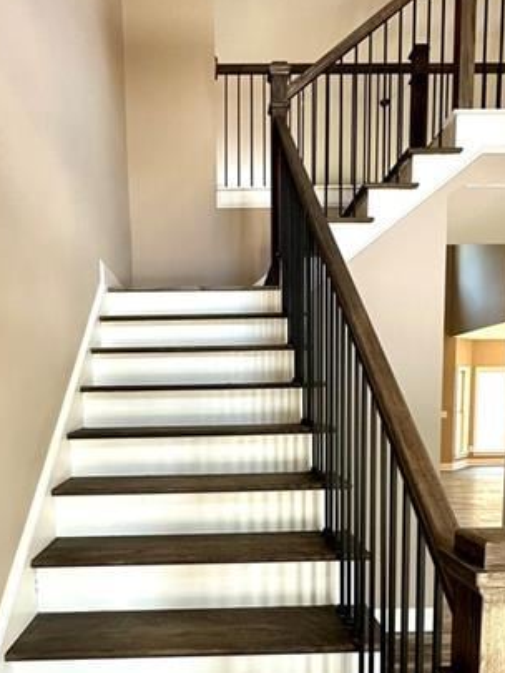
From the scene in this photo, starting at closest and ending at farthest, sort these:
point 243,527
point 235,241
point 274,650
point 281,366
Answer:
point 274,650 < point 243,527 < point 281,366 < point 235,241

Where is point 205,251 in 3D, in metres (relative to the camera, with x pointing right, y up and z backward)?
(-0.35, 0.57, -4.53)

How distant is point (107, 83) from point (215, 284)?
1.46m

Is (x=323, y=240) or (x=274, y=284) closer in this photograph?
(x=323, y=240)

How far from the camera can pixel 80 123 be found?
295 centimetres

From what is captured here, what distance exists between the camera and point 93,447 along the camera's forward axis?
7.37 ft

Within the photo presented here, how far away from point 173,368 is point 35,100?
113cm

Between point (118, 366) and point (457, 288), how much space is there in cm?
708

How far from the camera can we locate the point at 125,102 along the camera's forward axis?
4.39 m

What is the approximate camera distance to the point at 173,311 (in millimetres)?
3264

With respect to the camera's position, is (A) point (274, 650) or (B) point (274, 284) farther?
(B) point (274, 284)

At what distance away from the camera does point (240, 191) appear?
474 cm

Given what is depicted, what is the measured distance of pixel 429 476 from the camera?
1.12 meters

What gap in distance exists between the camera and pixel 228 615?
5.47 feet

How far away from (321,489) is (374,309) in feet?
5.27

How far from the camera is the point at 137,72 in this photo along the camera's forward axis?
4.44 m

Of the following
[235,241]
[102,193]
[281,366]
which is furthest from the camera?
[235,241]

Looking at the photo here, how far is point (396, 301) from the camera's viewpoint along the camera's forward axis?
342 centimetres

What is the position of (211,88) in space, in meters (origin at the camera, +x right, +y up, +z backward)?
(-0.29, 1.63, -4.55)

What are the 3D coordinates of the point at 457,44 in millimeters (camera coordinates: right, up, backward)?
(1077, 1499, -3665)

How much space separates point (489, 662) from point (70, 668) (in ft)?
3.73

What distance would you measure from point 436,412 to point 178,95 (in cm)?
275

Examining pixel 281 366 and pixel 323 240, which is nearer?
pixel 323 240
